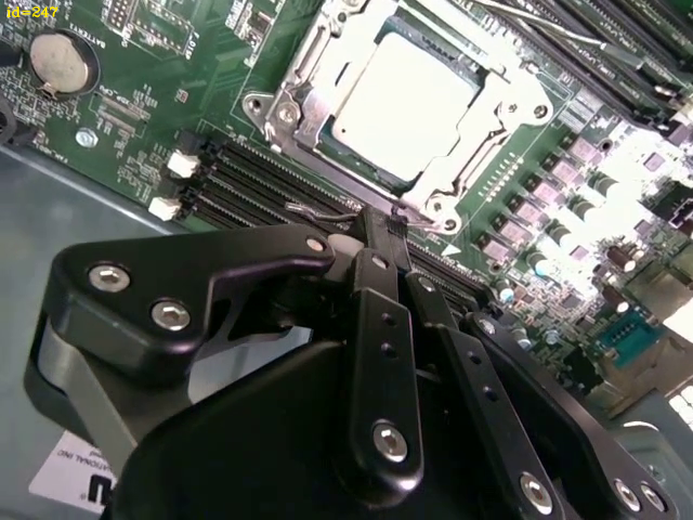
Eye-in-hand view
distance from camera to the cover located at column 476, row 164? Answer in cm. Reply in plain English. The z-distance from the camera to the cover located at column 476, row 164 is 16.9 centimeters.
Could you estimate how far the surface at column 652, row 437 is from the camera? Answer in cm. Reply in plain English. Along the camera's viewing axis, the surface at column 652, row 437 is 17.9 centimeters out.
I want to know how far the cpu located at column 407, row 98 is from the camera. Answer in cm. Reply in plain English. The z-distance from the camera to the cpu located at column 407, row 98 is 15.4 centimeters.
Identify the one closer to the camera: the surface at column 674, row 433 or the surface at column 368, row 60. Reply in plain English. In the depth comparison of the surface at column 674, row 433 and the surface at column 368, row 60, the closer one is the surface at column 368, row 60.
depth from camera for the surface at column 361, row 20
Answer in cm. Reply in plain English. The depth of the surface at column 361, row 20 is 14.3 centimeters.
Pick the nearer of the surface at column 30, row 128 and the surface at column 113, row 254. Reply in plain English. Of the surface at column 30, row 128 and the surface at column 113, row 254, the one in front from the camera's view is the surface at column 113, row 254.
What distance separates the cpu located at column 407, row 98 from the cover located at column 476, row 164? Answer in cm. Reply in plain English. The distance from the cpu located at column 407, row 98 to the cover located at column 476, row 164 is 3.9 centimeters.
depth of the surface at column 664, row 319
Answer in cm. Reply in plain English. The surface at column 664, row 319 has a depth from the camera of 17.4 centimeters.
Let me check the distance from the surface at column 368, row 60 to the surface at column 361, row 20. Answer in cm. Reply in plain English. The segment joining the surface at column 368, row 60 and the surface at column 361, row 20 has a length of 1.3 centimeters.
